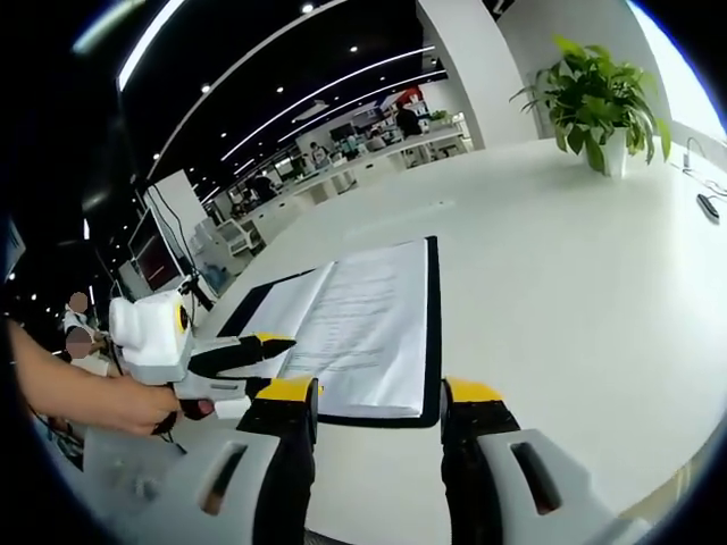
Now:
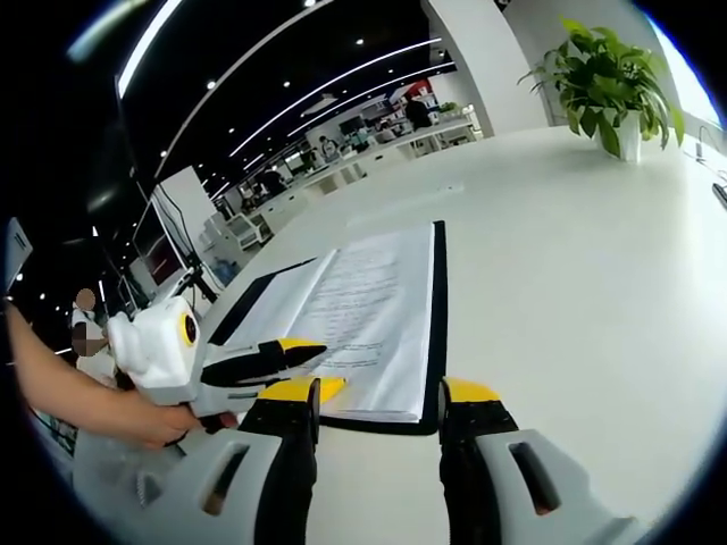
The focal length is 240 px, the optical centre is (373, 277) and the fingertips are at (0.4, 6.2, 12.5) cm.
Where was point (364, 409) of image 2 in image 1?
[365, 406]
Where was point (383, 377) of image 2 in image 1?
[384, 378]
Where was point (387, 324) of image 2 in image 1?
[387, 331]
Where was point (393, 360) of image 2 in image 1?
[394, 363]
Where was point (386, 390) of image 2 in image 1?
[389, 388]
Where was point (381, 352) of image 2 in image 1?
[381, 356]
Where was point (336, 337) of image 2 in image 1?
[338, 343]
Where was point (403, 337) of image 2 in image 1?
[402, 343]
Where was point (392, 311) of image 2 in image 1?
[391, 320]
